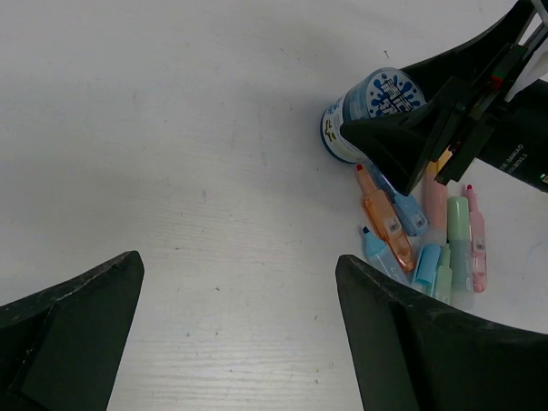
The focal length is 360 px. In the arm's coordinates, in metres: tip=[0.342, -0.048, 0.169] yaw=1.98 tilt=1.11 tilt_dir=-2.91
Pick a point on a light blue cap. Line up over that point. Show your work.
Light blue cap: at (430, 254)
Spot straight below the gripper: (181, 275)
Error right in the picture ≈ 0.239 m
Error up in the picture ≈ 0.025 m
Picture right, in the arm's axes = (cos(yaw), sin(yaw)) = (cos(1.98), sin(1.98)) = (-0.398, 0.917)
Picture up, in the arm's axes = (-sin(yaw), cos(yaw)) = (-0.917, -0.398)
Move = error right * picture right + error up * picture up = 0.239 * (-0.398, 0.917) + 0.025 * (-0.917, -0.398) = (-0.118, 0.209) m
Goal = tip + move = (0.342, -0.048) + (-0.118, 0.209) = (0.224, 0.161) m
Length of the move = sqrt((-0.118)^2 + 0.209^2) = 0.240 m
Lined up before the move (within 0.02 m)? 0.240 >= 0.02, so no
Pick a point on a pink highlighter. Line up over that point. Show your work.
Pink highlighter: at (476, 218)
Spot straight below the gripper: (181, 275)
Error right in the picture ≈ 0.311 m
Error up in the picture ≈ 0.066 m
Picture right, in the arm's axes = (cos(yaw), sin(yaw)) = (cos(1.98), sin(1.98)) = (-0.398, 0.917)
Picture up, in the arm's axes = (-sin(yaw), cos(yaw)) = (-0.917, -0.398)
Move = error right * picture right + error up * picture up = 0.311 * (-0.398, 0.917) + 0.066 * (-0.917, -0.398) = (-0.184, 0.259) m
Goal = tip + move = (0.342, -0.048) + (-0.184, 0.259) = (0.158, 0.211) m
Length of the move = sqrt((-0.184)^2 + 0.259^2) = 0.318 m
Lined up before the move (within 0.02 m)? 0.318 >= 0.02, so no
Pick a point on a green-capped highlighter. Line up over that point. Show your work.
Green-capped highlighter: at (440, 288)
Spot straight below the gripper: (181, 275)
Error right in the picture ≈ 0.258 m
Error up in the picture ≈ -0.009 m
Picture right, in the arm's axes = (cos(yaw), sin(yaw)) = (cos(1.98), sin(1.98)) = (-0.398, 0.917)
Picture up, in the arm's axes = (-sin(yaw), cos(yaw)) = (-0.917, -0.398)
Move = error right * picture right + error up * picture up = 0.258 * (-0.398, 0.917) + (-0.009) * (-0.917, -0.398) = (-0.094, 0.240) m
Goal = tip + move = (0.342, -0.048) + (-0.094, 0.240) = (0.248, 0.192) m
Length of the move = sqrt((-0.094)^2 + 0.240^2) = 0.258 m
Lined up before the move (within 0.02 m)? 0.258 >= 0.02, so no
